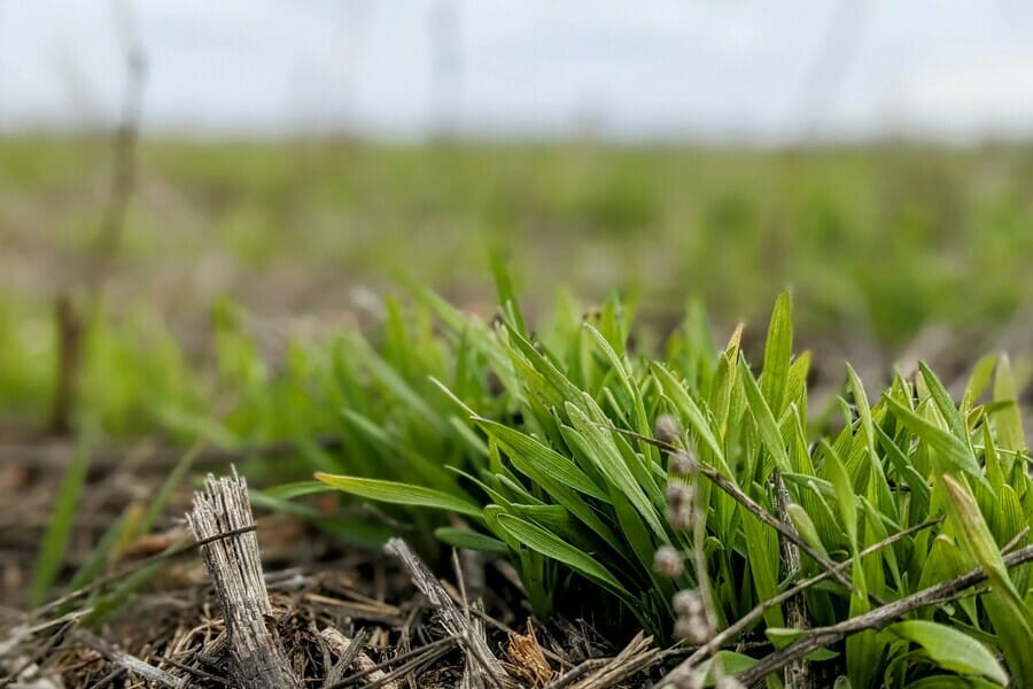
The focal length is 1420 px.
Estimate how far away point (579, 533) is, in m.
0.309
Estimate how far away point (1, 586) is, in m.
0.420
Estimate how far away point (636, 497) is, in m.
0.293
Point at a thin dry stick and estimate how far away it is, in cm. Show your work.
Location: (133, 570)
Edges: (32, 613), (253, 524)
Size in the image = √((253 - 32)² + (613 - 524)²) = 238 px
True size ≈ 5.5 cm
Depth = focal length · true size / size in the image = 1420 · 5.5 / 238 = 32.8 cm
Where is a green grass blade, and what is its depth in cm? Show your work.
Location: (61, 521)
Edges: (33, 606), (91, 427)
Size in the image = √((91 - 33)² + (606 - 427)²) = 188 px
True size ≈ 5.2 cm
Depth = focal length · true size / size in the image = 1420 · 5.2 / 188 = 39.3 cm
